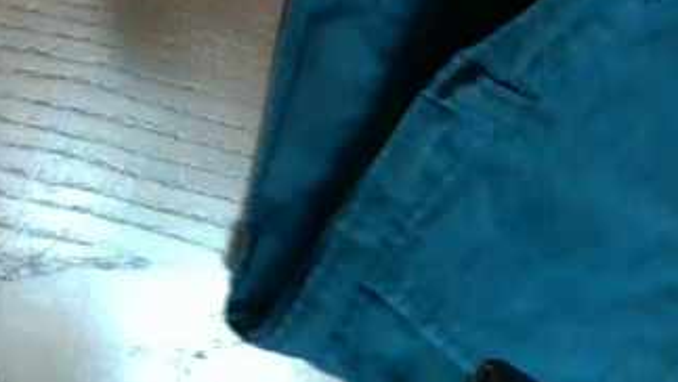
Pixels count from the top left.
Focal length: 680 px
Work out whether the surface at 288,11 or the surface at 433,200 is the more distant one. the surface at 433,200
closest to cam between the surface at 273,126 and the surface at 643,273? Should be the surface at 273,126.
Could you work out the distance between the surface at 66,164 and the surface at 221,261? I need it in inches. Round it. About 2 in apart.
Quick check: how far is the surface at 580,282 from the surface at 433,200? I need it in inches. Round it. Best guess: 2 in.
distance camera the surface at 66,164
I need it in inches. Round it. That's 7 in.
